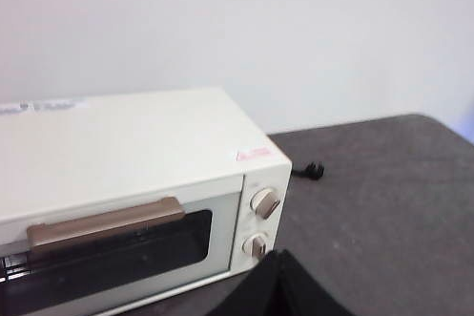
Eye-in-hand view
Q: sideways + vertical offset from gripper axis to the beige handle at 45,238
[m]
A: 0.198m left, then 0.106m down
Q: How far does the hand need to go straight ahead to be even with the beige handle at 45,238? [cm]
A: Roughly 22.2cm
